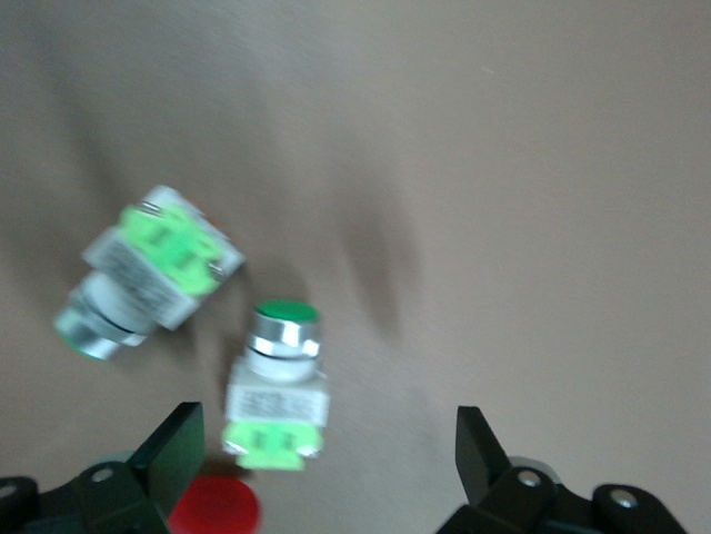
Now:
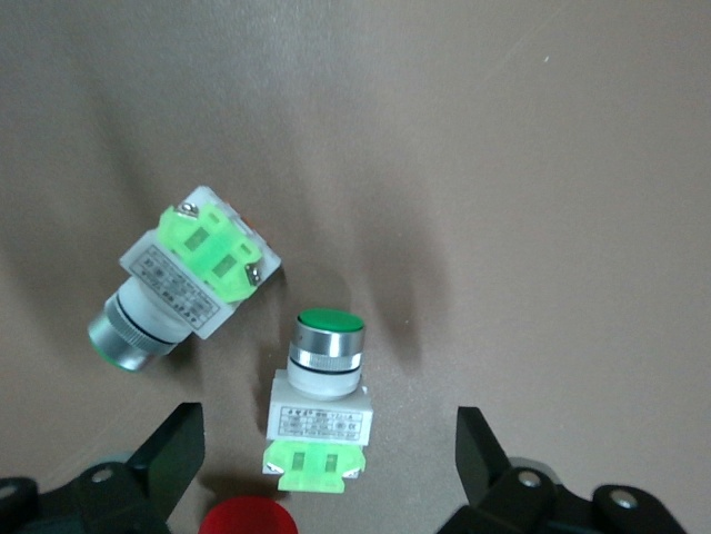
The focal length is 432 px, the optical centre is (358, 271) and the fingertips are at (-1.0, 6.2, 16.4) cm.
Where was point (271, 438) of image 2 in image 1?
[230, 419]
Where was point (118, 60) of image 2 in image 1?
[81, 65]
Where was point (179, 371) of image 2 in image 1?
[144, 358]
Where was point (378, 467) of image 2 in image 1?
[337, 446]
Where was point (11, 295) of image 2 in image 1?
out of view
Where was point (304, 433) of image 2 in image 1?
[262, 415]
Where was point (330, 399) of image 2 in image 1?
[287, 384]
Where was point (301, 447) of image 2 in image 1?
[260, 427]
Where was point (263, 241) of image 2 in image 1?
[227, 239]
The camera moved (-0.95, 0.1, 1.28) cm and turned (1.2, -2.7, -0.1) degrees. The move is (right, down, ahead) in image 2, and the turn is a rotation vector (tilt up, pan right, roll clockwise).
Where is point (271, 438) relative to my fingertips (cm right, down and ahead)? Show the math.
Same point in image 1: (230, 419)
Lens distortion: small
Without the rotation = (230, 419) rotated by (-1.2, 2.7, 0.1) degrees = (251, 427)
Parallax in x = 251 - 271 = -20 px
Pixels from centre = 251 - 358 = -107 px
Depth = (focal length * move right - pixels from centre * move ahead) / parallax = (432 * (-0.95) - (-107) * 1.28) / (-20) = (-410.4 - (-136.96)) / (-20) = -273.44 / (-20) = 13.7 cm
Right of the camera = (x - centre x) * depth / focal length = (271 - 358) * 13.7 / 432 = -2.8 cm
Down from the camera = (y - centre y) * depth / focal length = (438 - 271) * 13.7 / 432 = 5.3 cm
From the fingertips = (right, down, depth) - fingertips = (-2.8, 5.3, 13.7) - (-1.0, 6.2, 16.4) = (-1.8, -0.9, -2.7) cm
Would closing now pinch that exact spot? maybe
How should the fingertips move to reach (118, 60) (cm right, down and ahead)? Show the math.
Same point in image 1: (81, 65)
Lens distortion: small
Without the rotation = (81, 65) rotated by (-1.2, 2.7, 0.1) degrees = (112, 81)
Parallax in y = 81 - 60 = 21 px
Pixels from centre = 81 - 271 = -190 px
Depth = (focal length * move down - pixels from centre * move ahead) / parallax = (432 * 0.1 - (-190) * 1.28) / 21 = (43.2 - (-243.2)) / 21 = 286.4 / 21 = 13.6 cm
Right of the camera: about -7.7 cm
Down from the camera: about -6.7 cm
From the fingertips = (right, down, depth) - fingertips = (-7.7, -6.7, 13.6) - (-1.0, 6.2, 16.4) = (-6.7, -12.9, -2.8) cm
Would closing now pinch that exact spot? no
